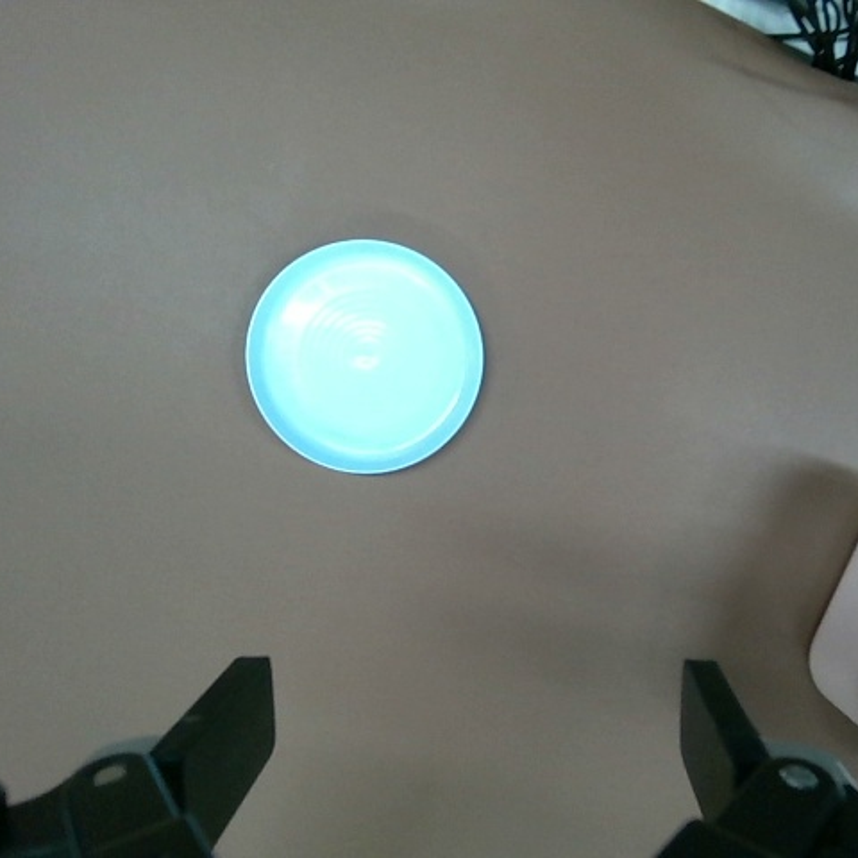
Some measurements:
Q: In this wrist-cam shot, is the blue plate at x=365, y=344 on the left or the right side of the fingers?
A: left
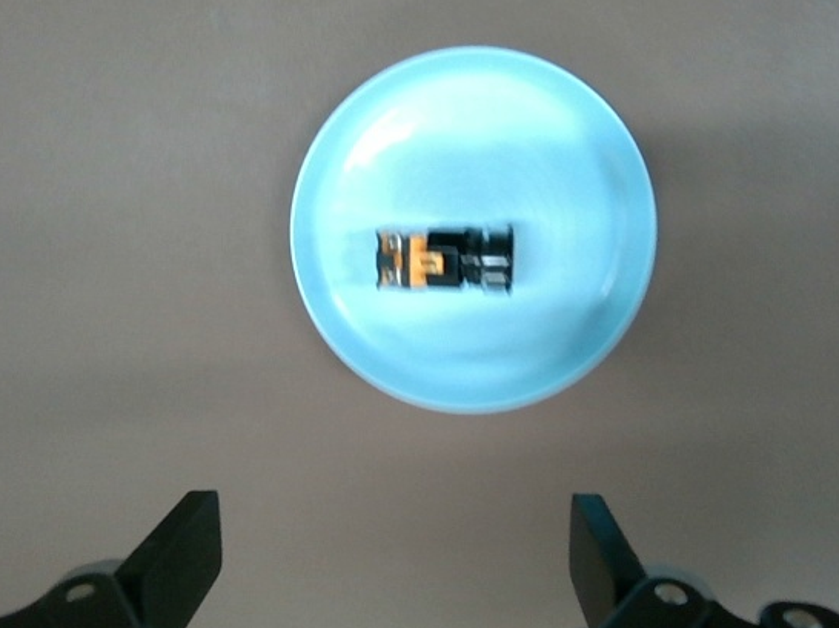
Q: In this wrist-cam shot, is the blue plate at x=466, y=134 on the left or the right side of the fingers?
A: right
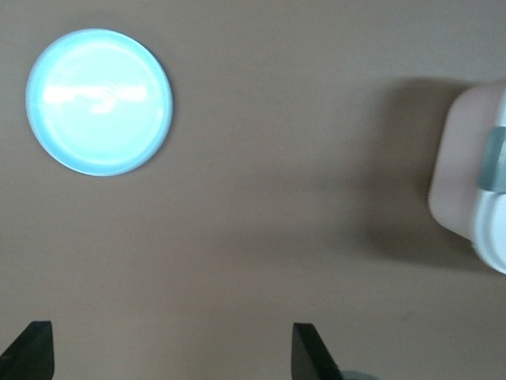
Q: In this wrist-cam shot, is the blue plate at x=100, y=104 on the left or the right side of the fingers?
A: left
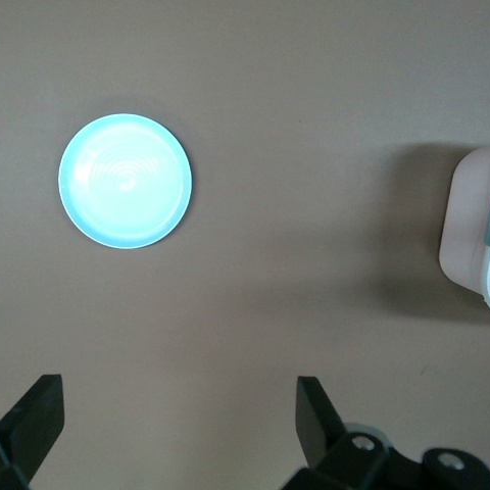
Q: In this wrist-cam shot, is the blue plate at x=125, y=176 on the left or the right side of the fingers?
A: left
